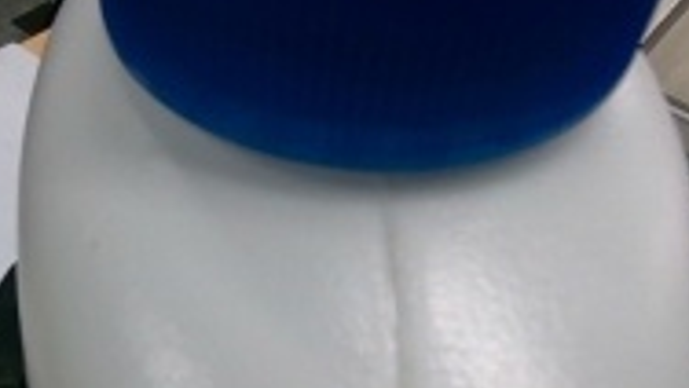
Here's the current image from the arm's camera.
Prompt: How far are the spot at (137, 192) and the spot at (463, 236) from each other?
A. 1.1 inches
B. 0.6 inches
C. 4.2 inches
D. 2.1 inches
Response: A

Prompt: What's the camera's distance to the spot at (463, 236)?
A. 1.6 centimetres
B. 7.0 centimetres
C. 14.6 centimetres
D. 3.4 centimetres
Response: B

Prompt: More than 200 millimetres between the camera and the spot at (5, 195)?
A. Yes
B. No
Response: A

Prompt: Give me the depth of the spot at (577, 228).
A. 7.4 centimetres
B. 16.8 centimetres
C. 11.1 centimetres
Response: A

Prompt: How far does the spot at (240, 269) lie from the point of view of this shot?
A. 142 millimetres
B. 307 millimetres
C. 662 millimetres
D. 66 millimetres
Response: D

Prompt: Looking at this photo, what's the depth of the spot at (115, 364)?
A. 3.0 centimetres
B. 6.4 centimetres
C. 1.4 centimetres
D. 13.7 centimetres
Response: B

